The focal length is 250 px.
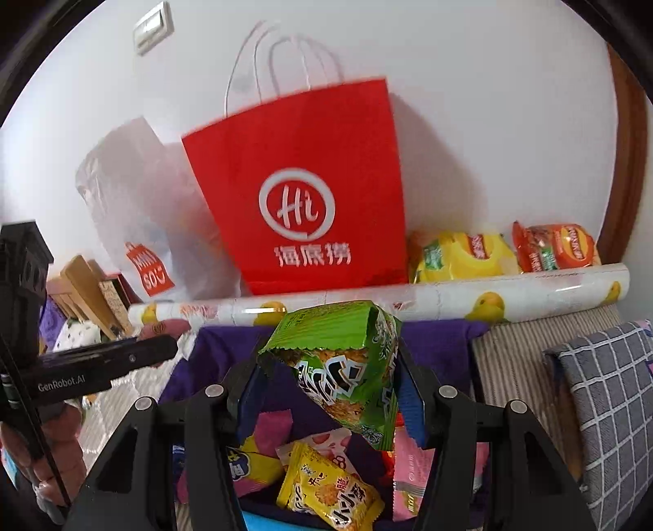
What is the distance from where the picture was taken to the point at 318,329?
0.088 meters

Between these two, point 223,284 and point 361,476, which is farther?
point 223,284

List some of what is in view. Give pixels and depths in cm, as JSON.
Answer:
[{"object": "green packet", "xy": [346, 363], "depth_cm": 7.6}]

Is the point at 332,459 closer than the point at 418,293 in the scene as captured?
Yes

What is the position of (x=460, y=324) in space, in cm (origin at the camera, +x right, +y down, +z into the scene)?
(13.5, 4.9, 23.7)

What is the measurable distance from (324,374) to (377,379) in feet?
0.064

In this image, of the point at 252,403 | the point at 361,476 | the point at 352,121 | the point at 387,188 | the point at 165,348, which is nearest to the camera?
the point at 252,403

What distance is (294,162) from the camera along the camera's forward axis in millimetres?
225

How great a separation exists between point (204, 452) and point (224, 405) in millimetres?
23

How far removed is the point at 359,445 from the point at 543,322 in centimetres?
27.8

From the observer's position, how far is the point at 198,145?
21.9cm

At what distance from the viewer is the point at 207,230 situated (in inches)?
12.86

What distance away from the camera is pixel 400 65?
8.84 inches

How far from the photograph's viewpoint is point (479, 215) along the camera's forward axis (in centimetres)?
34.1

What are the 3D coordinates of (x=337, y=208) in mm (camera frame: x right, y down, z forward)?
(6, -71, 252)

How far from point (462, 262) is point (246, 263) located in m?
0.287

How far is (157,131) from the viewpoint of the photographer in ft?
0.982

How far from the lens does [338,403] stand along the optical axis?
84mm
